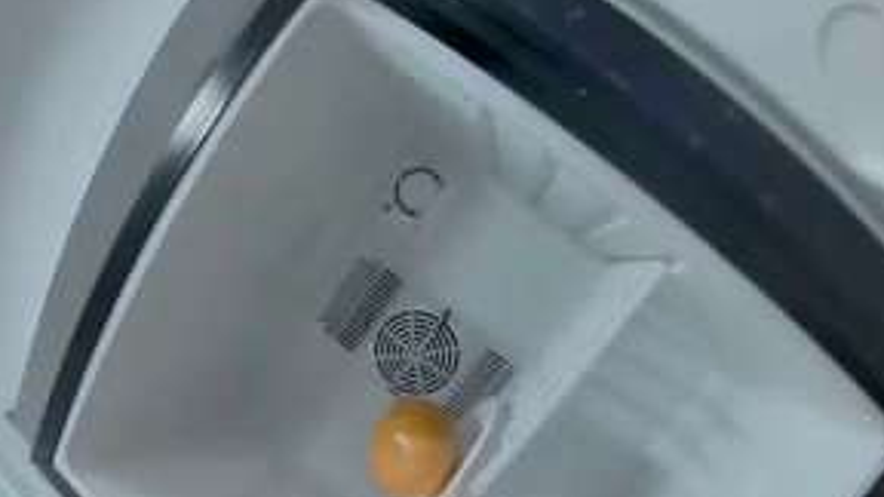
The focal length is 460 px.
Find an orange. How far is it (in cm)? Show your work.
Location: (412, 446)
Edges: (369, 449), (458, 449)
Apparent size = 458 - 369 = 89 px
Actual size ~ 6.3 cm
Depth = focal length * actual size / apparent size = 460 * 6.3 / 89 = 32.6 cm
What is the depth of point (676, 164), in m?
0.153
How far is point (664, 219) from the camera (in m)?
0.202
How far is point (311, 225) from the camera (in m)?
0.370
